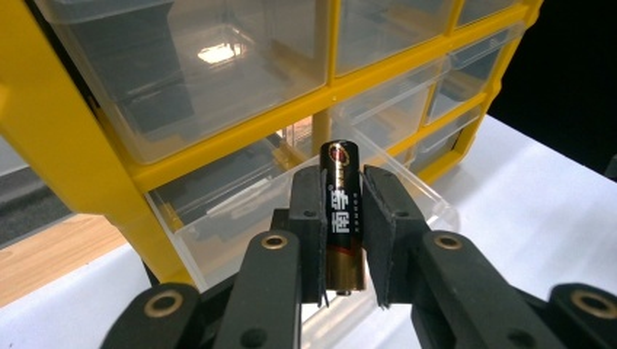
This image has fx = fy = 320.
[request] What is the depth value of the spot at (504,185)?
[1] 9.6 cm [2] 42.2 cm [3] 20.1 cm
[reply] [2]
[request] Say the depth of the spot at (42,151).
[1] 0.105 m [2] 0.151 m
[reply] [1]
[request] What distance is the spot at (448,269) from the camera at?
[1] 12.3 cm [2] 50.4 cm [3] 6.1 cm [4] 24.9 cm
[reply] [3]
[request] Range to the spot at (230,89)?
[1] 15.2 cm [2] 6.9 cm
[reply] [1]
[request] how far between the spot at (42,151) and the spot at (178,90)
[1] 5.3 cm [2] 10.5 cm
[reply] [1]
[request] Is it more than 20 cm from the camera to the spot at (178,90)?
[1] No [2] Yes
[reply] [1]
